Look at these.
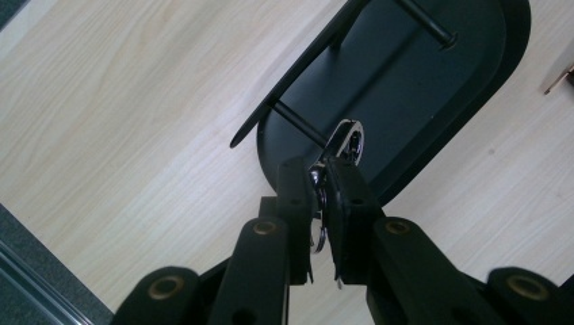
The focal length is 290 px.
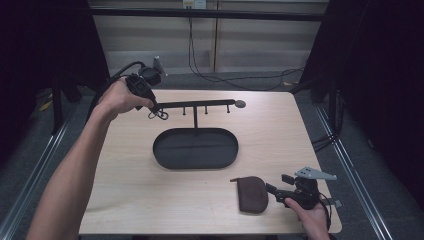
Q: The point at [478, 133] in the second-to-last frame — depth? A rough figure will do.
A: Roughly 298 mm.
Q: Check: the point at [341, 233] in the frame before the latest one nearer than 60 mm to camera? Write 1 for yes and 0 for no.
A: 0
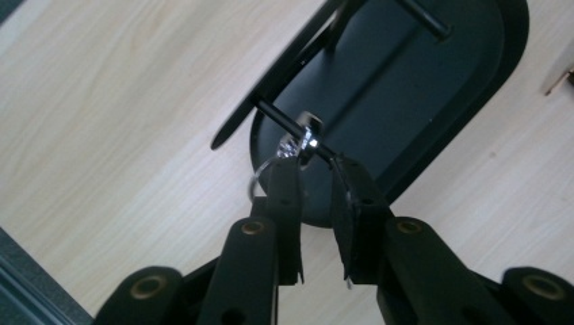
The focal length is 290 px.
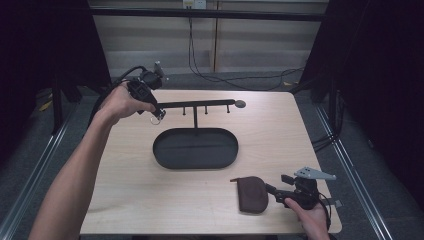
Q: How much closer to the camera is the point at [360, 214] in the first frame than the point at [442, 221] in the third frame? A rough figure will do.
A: 214 mm.
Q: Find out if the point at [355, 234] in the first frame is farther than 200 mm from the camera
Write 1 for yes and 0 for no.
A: 0
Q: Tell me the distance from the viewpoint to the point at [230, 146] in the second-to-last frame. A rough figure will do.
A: Roughly 295 mm.
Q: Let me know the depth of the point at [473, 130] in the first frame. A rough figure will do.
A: Roughly 298 mm.
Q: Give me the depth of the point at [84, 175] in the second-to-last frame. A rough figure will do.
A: Roughly 298 mm.
